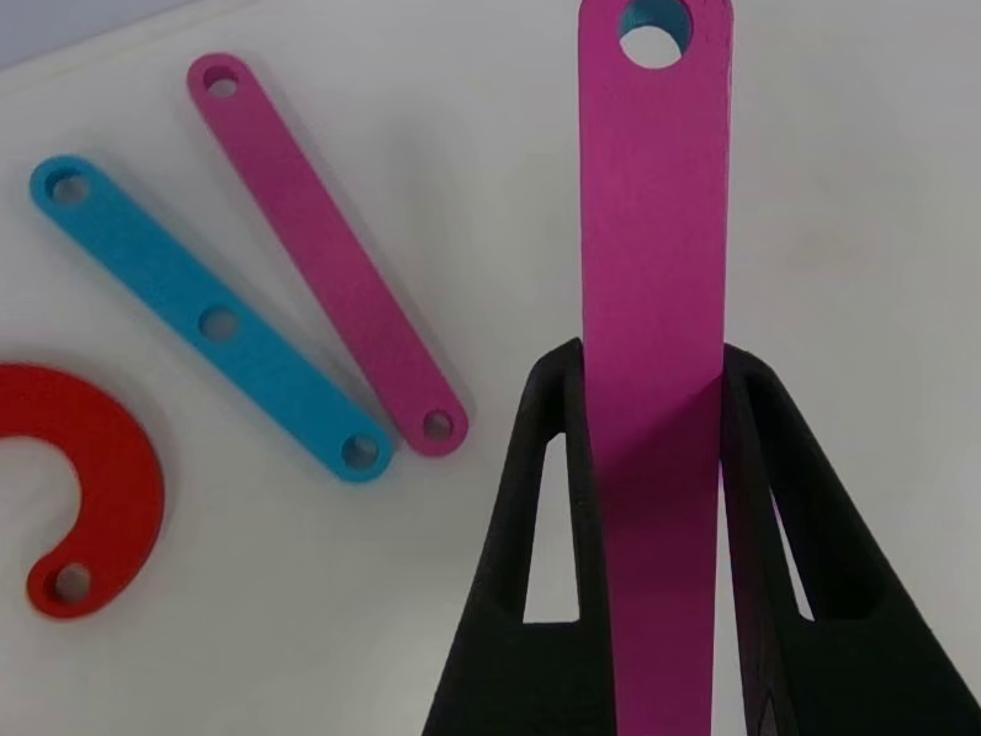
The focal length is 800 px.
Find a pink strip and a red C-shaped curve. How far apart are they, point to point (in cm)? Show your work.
Pink strip: pixel (253, 136), depth ~ 22.4 cm
Red C-shaped curve: pixel (12, 398), depth ~ 20.0 cm
Offset in the image plane ~ 9.0 cm
Depth offset = 22.4 - 20.0 = 2.4 cm
Distance = sqrt(offset in the image plane**2 + depth offset**2) = sqrt(9.0**2 + 2.4**2) = 9.3 cm
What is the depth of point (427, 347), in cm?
23.7
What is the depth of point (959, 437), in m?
0.285
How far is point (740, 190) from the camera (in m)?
0.275
